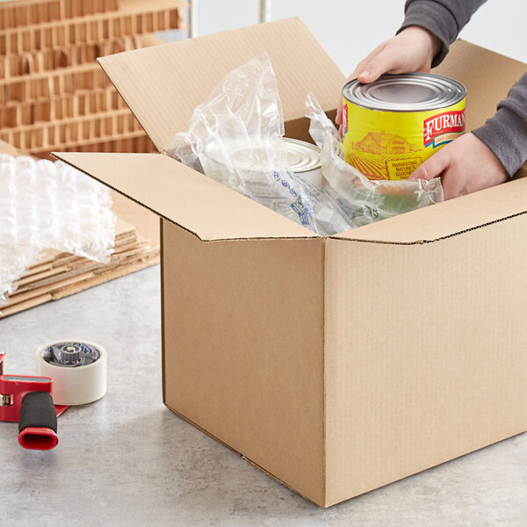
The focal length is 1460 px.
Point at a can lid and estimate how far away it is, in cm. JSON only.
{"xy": [406, 92], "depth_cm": 185.8}
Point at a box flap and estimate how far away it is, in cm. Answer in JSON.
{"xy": [185, 197], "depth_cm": 166.9}
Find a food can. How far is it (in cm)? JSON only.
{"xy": [400, 122], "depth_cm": 175.0}
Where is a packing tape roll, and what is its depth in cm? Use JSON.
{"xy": [74, 371], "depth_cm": 194.5}
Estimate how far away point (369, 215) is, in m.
1.77
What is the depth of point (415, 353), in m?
1.73
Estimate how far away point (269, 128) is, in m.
1.87
